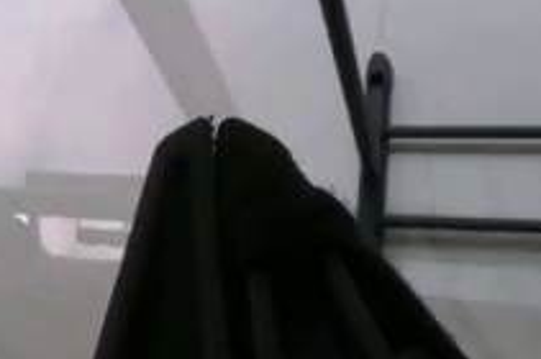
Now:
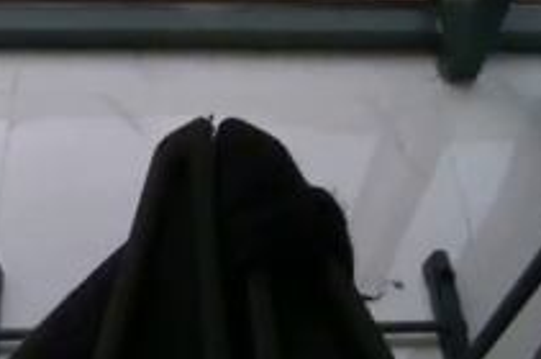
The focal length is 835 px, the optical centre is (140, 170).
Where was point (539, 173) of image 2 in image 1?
out of view
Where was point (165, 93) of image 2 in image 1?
out of view
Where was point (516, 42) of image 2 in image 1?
out of view
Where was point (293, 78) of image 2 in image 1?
out of view
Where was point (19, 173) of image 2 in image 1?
out of view
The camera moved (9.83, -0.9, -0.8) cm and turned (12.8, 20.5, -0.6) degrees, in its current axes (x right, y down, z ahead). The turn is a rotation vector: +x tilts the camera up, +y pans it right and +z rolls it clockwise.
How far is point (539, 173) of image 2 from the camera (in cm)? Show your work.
Match in image 1: out of view, so can't triangulate
Depth ~ 108.6 cm
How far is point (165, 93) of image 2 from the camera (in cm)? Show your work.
Match in image 1: out of view, so can't triangulate
Depth ~ 112.2 cm
